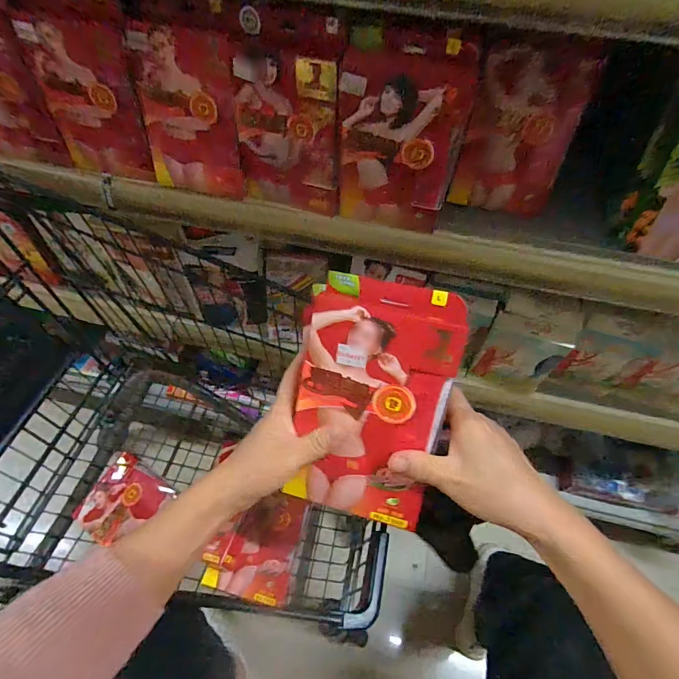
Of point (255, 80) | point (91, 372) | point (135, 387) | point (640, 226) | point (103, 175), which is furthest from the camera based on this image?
point (135, 387)

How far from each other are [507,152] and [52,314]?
2.224 ft

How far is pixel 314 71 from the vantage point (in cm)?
37.1

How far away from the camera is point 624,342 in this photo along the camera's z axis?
60.5cm

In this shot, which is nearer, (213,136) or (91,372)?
(213,136)

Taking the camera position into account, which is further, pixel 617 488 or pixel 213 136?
pixel 617 488

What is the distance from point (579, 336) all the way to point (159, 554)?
61.3 centimetres

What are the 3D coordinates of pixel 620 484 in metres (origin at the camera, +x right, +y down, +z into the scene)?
(0.629, 0.324, 0.890)

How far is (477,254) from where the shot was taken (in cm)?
59.3

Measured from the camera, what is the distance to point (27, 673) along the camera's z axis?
0.728ft

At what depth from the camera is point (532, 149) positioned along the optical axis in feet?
1.491

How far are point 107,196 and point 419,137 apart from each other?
42.7cm

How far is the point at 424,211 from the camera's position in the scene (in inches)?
17.99

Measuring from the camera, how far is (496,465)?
0.946 feet

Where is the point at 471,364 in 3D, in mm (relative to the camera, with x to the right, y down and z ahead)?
(224, 42, 671)

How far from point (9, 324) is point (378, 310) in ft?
1.815

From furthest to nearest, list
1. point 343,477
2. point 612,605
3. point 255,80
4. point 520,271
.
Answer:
point 520,271
point 255,80
point 343,477
point 612,605

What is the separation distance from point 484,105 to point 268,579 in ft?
2.164

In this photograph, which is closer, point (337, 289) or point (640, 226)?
point (337, 289)

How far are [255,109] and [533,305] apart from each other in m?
0.456

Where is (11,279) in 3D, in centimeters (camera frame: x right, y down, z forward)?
(-46.5, -8.5, 56.2)

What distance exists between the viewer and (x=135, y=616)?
0.872ft

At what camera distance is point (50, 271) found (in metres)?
0.630
